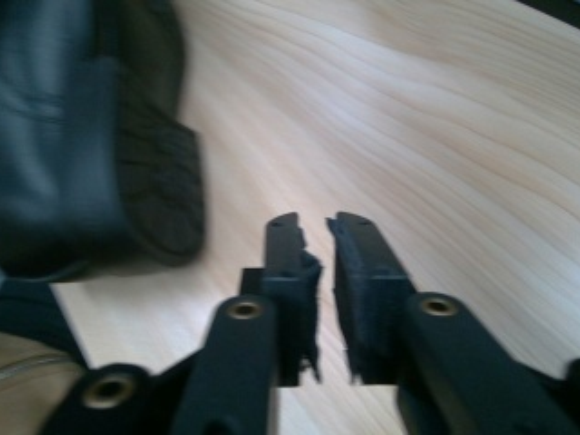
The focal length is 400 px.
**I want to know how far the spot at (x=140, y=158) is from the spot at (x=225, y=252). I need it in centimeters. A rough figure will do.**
~7 centimeters

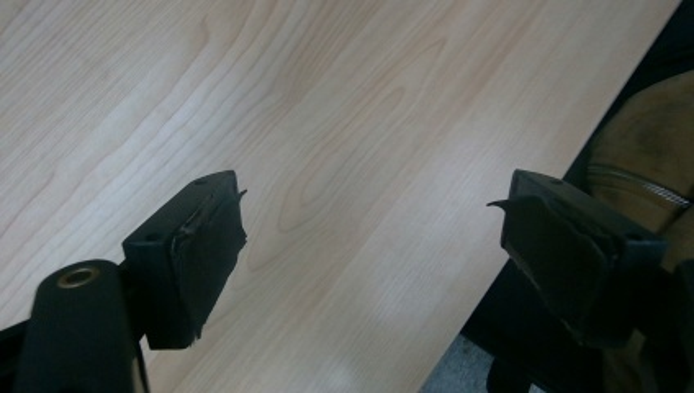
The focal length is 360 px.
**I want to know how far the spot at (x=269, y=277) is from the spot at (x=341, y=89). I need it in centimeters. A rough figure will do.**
~13 centimeters

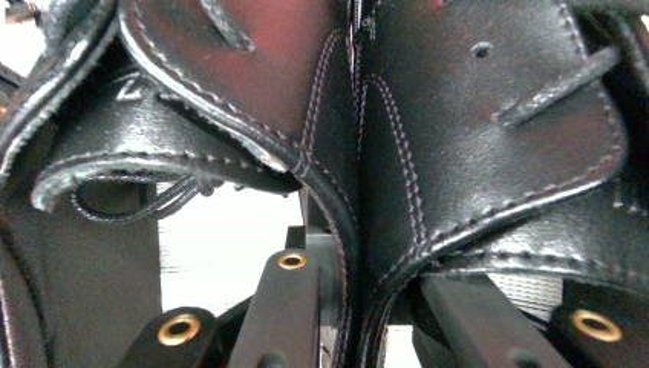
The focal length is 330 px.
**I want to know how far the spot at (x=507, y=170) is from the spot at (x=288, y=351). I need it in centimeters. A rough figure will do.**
~5 centimeters

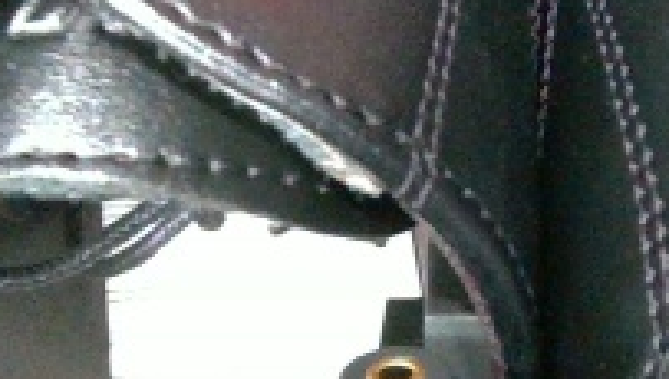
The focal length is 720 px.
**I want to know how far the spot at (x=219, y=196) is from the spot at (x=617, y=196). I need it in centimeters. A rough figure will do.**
~4 centimeters

